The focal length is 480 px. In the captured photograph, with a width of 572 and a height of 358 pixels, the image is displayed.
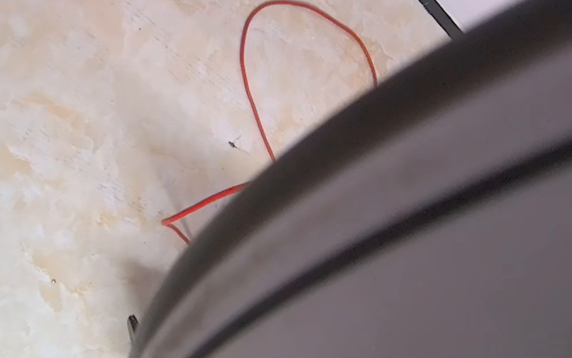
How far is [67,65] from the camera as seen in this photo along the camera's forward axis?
355mm

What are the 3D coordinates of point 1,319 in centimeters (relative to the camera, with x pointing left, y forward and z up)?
(21.9, 33.8, -10.4)

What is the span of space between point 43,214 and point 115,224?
0.213 ft

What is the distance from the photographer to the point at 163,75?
0.418 metres

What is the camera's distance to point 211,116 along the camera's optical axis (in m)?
0.458

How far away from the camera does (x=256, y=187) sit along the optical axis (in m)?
0.072

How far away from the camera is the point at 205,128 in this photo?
1.490ft

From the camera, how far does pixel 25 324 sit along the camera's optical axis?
352 mm

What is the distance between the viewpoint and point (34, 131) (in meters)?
0.342

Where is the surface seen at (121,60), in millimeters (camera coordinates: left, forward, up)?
(141, 389, 96)

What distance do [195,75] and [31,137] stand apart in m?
0.165

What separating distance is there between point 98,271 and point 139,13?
215mm

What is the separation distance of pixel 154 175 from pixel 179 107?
0.064 meters

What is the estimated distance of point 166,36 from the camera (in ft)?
1.368

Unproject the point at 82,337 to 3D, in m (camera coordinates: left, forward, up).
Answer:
(0.171, 0.387, -0.125)

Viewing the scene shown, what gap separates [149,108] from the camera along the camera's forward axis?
41.1cm
